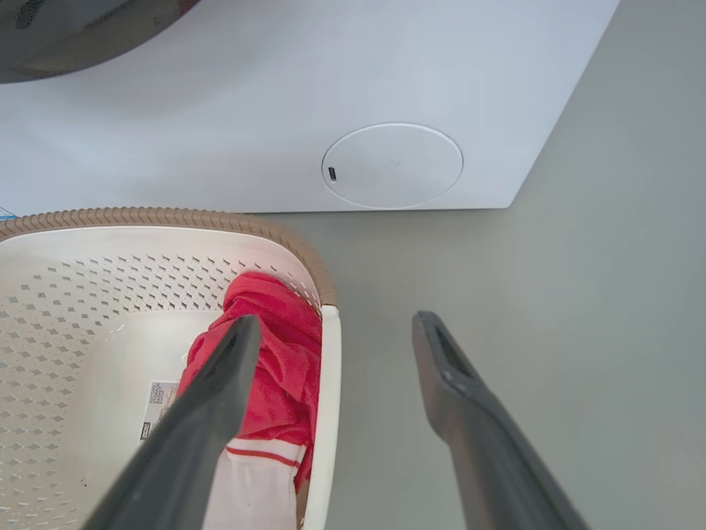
Give me the depth of the point at [414, 72]. Use centimeters. Just the number.
18.9

How far away does the point at [332, 96] sit from the point where this was shot? Use centimeters. Just the number.
20.7

Ranking the point at [412, 514] and the point at [606, 129] by distance from the camera, which comes out farther?
point at [606, 129]

